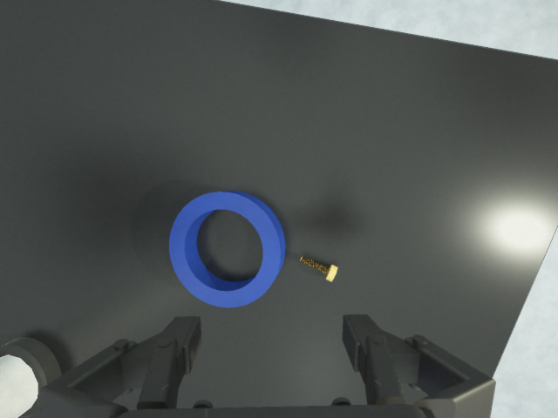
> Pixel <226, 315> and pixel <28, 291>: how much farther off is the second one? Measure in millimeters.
Roughly 49mm
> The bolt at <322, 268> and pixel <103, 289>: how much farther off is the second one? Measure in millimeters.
Roughly 61mm
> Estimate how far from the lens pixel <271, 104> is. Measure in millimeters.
Roughly 257mm
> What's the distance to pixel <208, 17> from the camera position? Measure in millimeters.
Roughly 261mm
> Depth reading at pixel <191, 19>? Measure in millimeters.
Roughly 264mm
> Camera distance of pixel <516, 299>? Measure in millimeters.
Roughly 234mm
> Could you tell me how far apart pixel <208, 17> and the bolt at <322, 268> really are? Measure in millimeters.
Roughly 253mm
